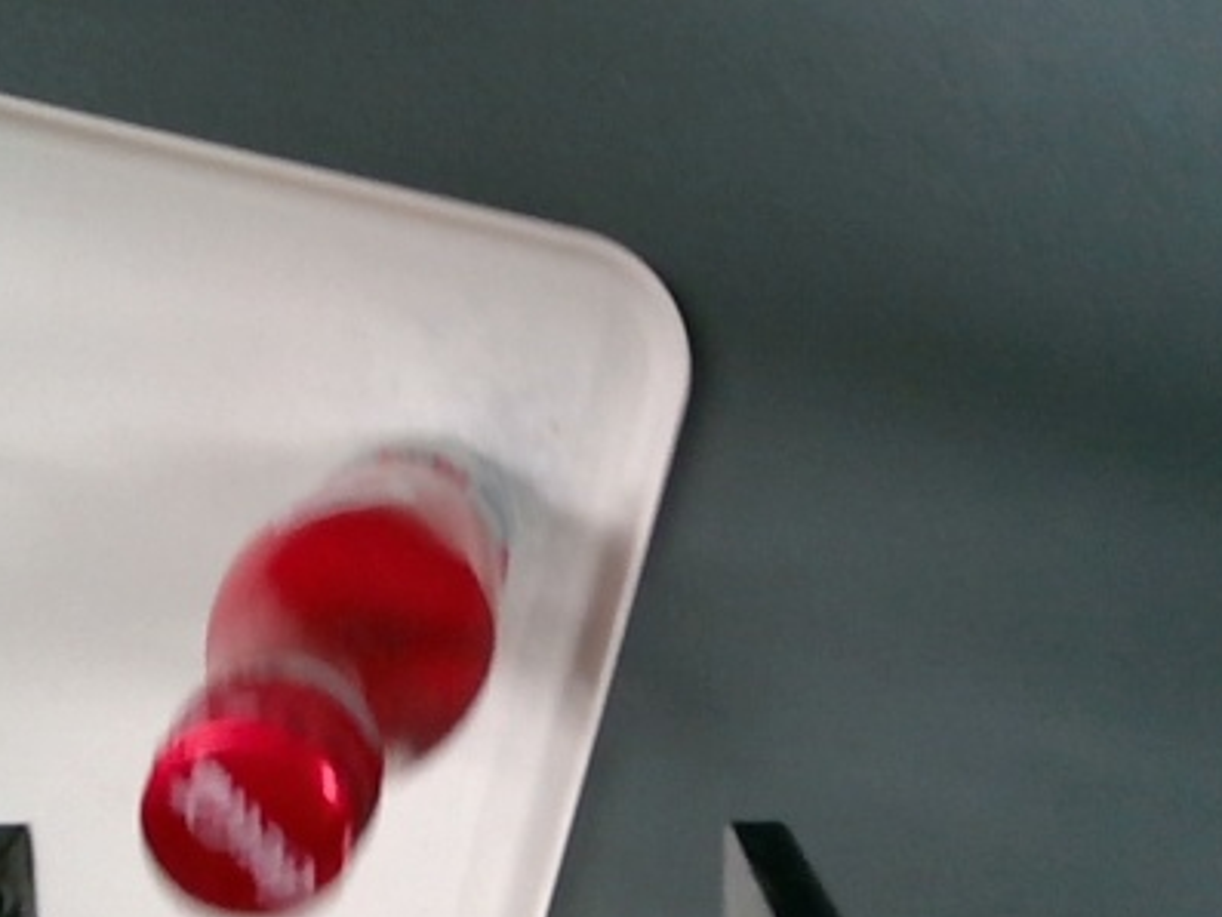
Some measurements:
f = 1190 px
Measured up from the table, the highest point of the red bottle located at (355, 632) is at one hundred eighty-one millimetres.
